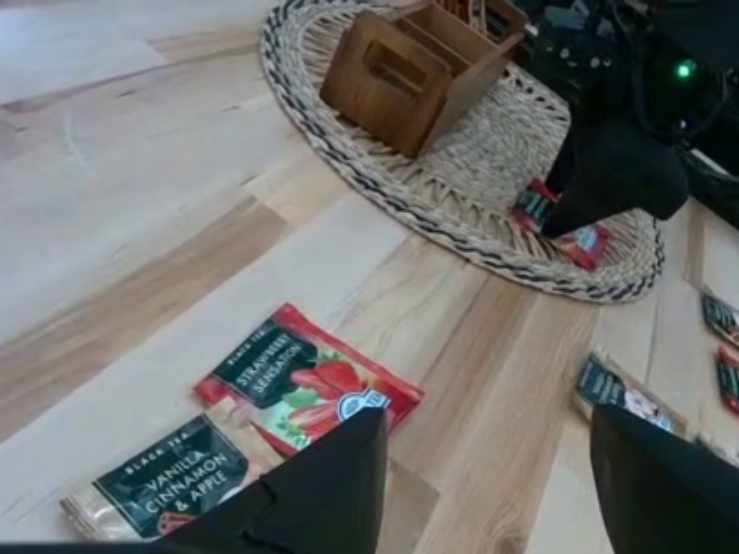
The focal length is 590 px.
tcp to the pale vanilla sachet at pixel (164, 476) along the approach axis, how far
In centimetres, please.
Approximately 7.0 centimeters.
tcp to the red sachet at pixel (309, 378) along the approach axis, how far
In centimetres, please.
Approximately 13.1 centimeters.
Which direction and how far sideways to align the fingertips with the red sachet at pixel (309, 378)? In centimetres, please.
Left by 6.6 centimeters.
Please state the horizontal and vertical adjustment that aligns the gripper's axis with the pale vanilla sachet at pixel (164, 476). In centimetres, please.
Left by 10.2 centimeters and down by 5.6 centimeters.
